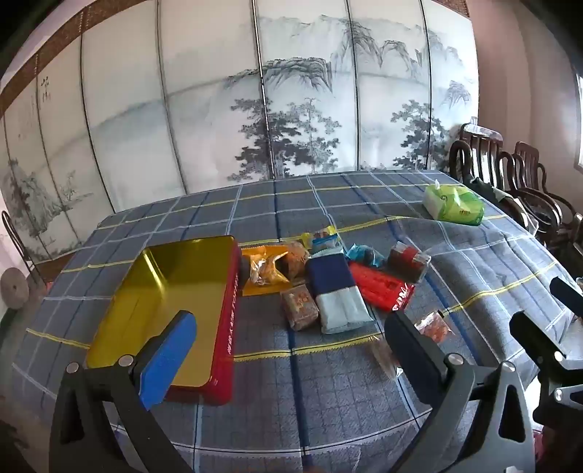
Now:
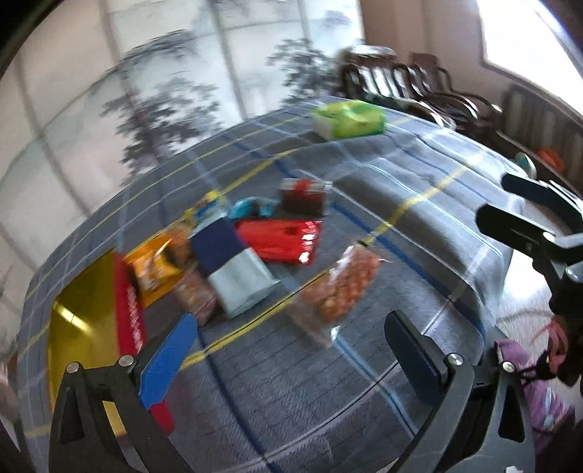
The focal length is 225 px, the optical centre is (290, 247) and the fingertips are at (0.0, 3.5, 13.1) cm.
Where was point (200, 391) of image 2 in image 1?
[273, 381]
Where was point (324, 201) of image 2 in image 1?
[422, 271]
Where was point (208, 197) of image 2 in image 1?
[327, 231]
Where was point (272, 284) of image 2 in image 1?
[368, 320]
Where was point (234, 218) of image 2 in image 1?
[348, 257]
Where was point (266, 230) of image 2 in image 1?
[371, 277]
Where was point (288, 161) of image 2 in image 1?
[398, 225]
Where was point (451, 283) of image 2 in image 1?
[491, 365]
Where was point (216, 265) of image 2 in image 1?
[327, 289]
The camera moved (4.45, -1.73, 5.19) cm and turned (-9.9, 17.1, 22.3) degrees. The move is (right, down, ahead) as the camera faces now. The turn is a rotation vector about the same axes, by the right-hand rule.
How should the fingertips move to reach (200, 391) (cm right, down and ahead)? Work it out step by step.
In image 1: (273, 381)
Lens distortion: too large to triangulate
Depth ≈ 14.4 cm
Right of the camera ≈ -7.3 cm
Down from the camera ≈ 11.7 cm
From the fingertips = (right, down, depth) - fingertips = (-7.3, 11.7, 14.4) - (0.0, 3.5, 13.1) = (-7.3, 8.2, 1.3) cm
Between the fingers? no
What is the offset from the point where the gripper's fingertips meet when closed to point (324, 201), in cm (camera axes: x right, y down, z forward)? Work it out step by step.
In image 1: (422, 271)
Lens distortion: too large to triangulate
Depth ≈ 23.9 cm
Right of the camera = (x - centre x) × depth / focal length = (324 - 290) × 23.9 / 225 = 3.6 cm
Down from the camera = (y - centre y) × depth / focal length = (201 - 247) × 23.9 / 225 = -4.9 cm
From the fingertips = (right, down, depth) - fingertips = (3.6, -4.9, 23.9) - (0.0, 3.5, 13.1) = (3.6, -8.4, 10.8) cm
Between the fingers? no
